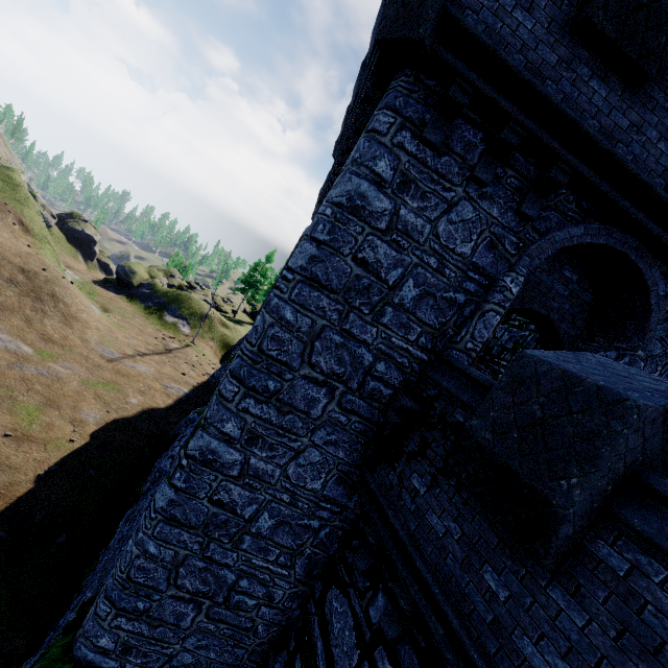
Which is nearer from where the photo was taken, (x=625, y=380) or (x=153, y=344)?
(x=625, y=380)

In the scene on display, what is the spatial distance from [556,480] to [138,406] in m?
19.1

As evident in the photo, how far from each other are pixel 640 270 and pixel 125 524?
14.4 metres

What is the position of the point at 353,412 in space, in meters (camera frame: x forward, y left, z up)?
(5.96, -0.34, -1.41)

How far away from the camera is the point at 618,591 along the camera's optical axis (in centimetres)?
289

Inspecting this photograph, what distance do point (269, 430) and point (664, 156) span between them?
7.70 meters

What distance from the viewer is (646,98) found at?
4973mm

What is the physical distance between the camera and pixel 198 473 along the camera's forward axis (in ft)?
19.2

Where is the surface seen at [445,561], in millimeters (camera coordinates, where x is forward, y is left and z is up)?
(4195, -1396, -2852)

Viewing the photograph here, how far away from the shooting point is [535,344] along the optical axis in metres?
10.8

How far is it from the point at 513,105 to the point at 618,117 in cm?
165

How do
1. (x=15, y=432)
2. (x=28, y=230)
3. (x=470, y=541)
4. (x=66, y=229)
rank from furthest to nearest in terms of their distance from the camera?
(x=66, y=229), (x=28, y=230), (x=15, y=432), (x=470, y=541)

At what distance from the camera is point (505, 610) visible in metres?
3.47

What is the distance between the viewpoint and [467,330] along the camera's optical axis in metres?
5.75

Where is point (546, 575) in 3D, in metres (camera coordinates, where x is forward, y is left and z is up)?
(3.33, -2.12, -2.41)

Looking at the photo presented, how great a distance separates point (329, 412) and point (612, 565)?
13.0 ft

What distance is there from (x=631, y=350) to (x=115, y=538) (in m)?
13.9

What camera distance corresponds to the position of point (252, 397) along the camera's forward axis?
5.70 metres

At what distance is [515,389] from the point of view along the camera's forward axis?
3.86 meters

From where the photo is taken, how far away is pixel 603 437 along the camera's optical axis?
300cm

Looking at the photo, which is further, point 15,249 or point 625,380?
point 15,249

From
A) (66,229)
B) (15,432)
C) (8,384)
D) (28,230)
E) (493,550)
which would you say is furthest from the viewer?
(66,229)

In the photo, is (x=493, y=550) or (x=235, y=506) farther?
(x=235, y=506)
